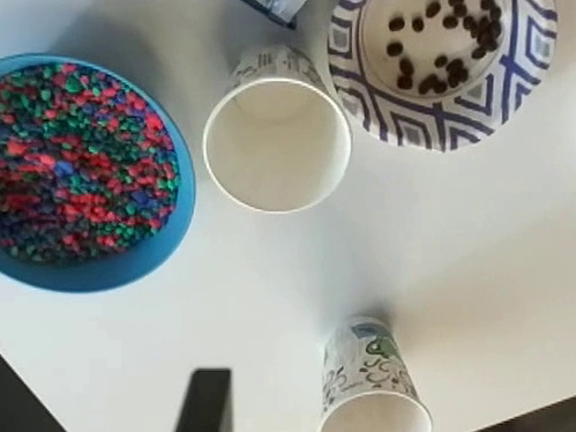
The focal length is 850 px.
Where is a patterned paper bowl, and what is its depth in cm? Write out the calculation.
Pixel: (535, 39)
Edge pixels: (327, 36), (555, 36)
Size in the image = 555 - 327 = 228 px
True size ~ 14.9 cm
Distance from the camera = focal length * true size / size in the image = 850 * 14.9 / 228 = 55.5 cm
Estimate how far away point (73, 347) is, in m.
0.724
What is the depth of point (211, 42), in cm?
57.7
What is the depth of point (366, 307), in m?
0.714
